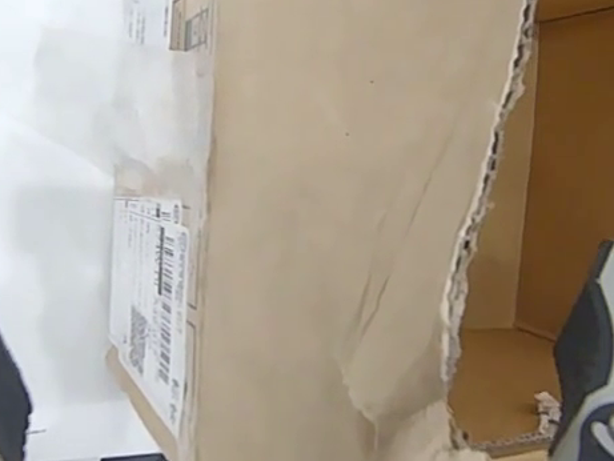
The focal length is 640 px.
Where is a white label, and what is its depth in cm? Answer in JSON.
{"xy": [148, 251], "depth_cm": 26.3}
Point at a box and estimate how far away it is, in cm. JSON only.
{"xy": [462, 5], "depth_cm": 9.6}
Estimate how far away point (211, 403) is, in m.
0.185
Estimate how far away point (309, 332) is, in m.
0.131
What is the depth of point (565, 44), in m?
0.439
